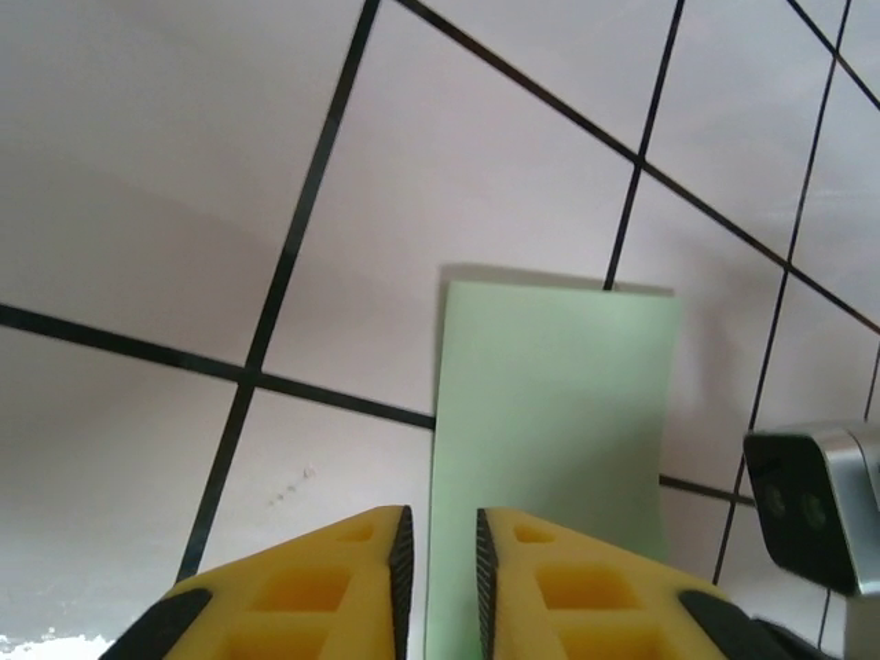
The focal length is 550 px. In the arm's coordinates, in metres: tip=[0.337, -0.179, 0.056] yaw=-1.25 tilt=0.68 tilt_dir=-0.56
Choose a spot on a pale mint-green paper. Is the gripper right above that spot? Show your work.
Pale mint-green paper: at (554, 374)
Going straight down, the gripper lands at: (341, 463)
Gap right in the image ≈ 0.068 m
Gap up in the image ≈ 0.018 m
Image right, in the arm's axes = (cos(yaw), sin(yaw)) = (cos(-1.25), sin(-1.25)) = (0.315, -0.949)
Image up, in the arm's axes = (-sin(yaw), cos(yaw)) = (0.949, 0.315)
Move = gap right · image right + gap up · image up = 0.068 · (0.315, -0.949) + 0.018 · (0.949, 0.315) = (0.039, -0.059) m
New position = tip + move = (0.337, -0.179) + (0.039, -0.059) = (0.376, -0.238) m
Distance to move = √(0.039² + (-0.059)²) = 0.071 m
Lined up (within 0.02 m)? 0.071 ≥ 0.02, so no
